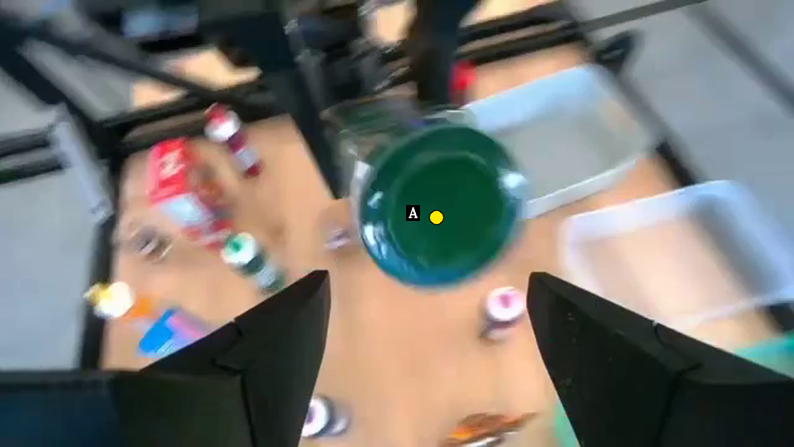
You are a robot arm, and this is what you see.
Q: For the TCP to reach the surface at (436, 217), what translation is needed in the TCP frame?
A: Right: 0.0 in, up: 0.8 in and forward: 0.1 in.
